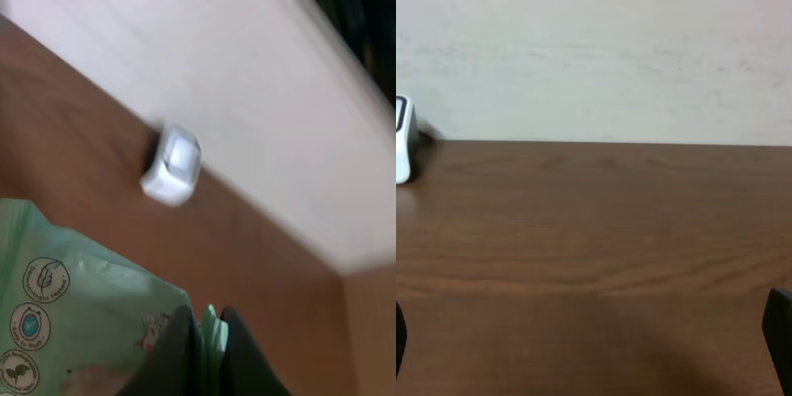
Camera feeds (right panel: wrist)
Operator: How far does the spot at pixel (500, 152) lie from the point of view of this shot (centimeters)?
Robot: approximately 56.2cm
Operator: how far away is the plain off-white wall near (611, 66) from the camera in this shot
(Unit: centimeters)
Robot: approximately 55.5cm
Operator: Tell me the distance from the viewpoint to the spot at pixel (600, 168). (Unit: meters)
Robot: approximately 0.535m
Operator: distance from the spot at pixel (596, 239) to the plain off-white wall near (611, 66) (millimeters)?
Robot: approximately 299mm
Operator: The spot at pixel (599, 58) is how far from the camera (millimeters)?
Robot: approximately 546mm
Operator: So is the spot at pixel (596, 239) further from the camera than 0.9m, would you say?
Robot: no
